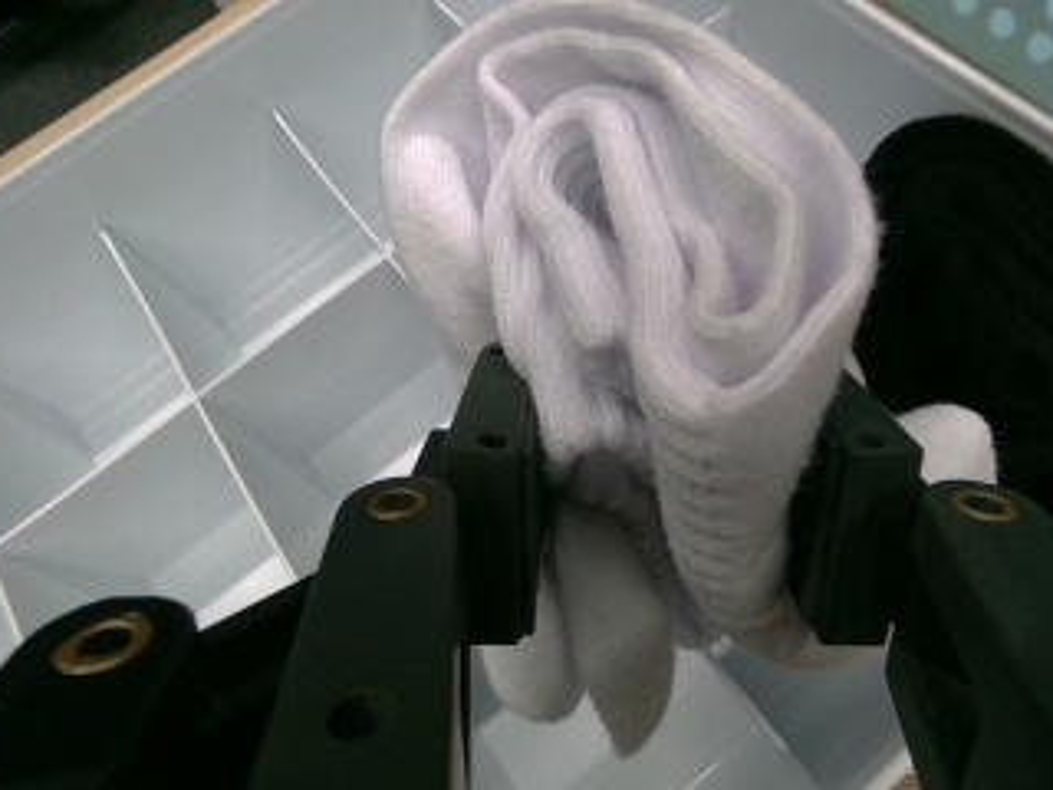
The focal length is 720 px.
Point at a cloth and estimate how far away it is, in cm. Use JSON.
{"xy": [1005, 271], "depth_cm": 13.8}
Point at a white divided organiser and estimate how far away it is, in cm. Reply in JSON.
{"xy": [70, 413], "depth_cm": 24.5}
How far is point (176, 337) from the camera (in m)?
0.201
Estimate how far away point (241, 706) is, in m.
0.063
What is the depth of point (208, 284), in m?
0.245
